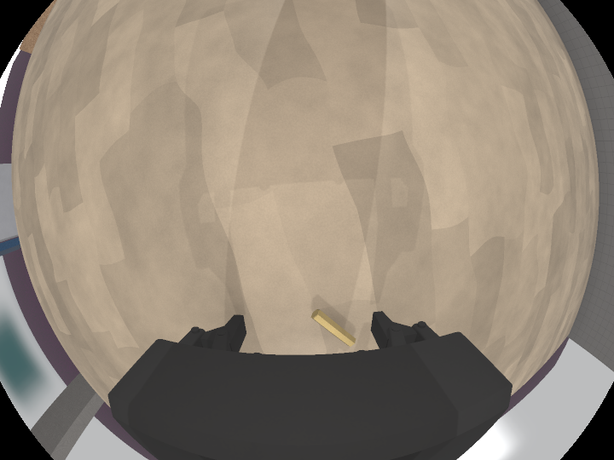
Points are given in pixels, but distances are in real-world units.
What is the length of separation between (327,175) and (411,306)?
0.100 m

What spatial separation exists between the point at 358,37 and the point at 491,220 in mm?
153

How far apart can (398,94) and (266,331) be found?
0.541 ft

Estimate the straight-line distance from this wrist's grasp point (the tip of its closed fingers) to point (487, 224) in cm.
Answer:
14.3

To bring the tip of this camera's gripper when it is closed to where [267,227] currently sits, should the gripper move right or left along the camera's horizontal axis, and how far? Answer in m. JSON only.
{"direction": "left", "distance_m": 0.022}

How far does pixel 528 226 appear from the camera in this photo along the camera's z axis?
0.388 feet

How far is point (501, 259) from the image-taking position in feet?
0.401

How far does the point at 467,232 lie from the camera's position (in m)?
0.116

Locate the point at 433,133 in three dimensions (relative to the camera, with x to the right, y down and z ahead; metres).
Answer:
(0.076, -0.058, 0.102)

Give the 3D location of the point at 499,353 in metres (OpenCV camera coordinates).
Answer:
(0.232, 0.148, 0.150)

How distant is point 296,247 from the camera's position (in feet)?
0.369

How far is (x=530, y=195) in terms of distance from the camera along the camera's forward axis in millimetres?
113

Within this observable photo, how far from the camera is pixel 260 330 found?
122 mm

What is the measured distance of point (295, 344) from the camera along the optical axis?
12.5cm

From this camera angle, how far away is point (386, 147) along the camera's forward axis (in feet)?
0.340

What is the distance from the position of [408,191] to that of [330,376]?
10.1 centimetres

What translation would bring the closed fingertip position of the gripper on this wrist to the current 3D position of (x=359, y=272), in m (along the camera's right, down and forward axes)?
(0.029, -0.031, 0.002)

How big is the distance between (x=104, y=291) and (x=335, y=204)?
0.193 m

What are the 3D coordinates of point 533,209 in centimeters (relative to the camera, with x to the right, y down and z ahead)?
(20.9, -1.9, 11.6)

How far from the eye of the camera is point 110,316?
4.67 inches

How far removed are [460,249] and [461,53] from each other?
0.149 meters
